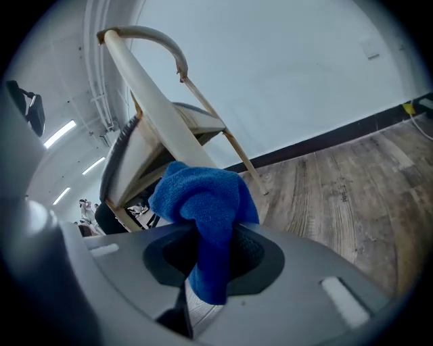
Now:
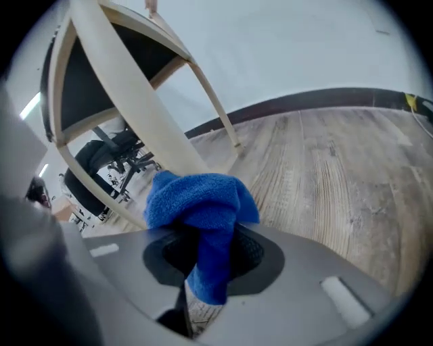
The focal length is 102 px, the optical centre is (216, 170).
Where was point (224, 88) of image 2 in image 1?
[246, 139]
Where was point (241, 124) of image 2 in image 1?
[264, 168]
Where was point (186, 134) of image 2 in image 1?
hidden
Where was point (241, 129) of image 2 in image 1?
[265, 175]
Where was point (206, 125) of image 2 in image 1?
[231, 168]
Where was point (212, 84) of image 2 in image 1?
[235, 135]
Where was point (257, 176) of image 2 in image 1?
[288, 225]
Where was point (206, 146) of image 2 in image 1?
hidden
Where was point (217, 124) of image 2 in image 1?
[241, 168]
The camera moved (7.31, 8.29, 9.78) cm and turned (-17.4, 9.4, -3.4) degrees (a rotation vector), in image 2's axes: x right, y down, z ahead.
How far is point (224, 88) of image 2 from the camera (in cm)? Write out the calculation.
Match in image 1: (246, 139)
Lens distortion: too large to triangulate
Depth by eye: about 51.5 cm
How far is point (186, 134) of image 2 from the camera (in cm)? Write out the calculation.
Match in image 1: hidden, so can't triangulate
Depth by eye: about 104.5 cm
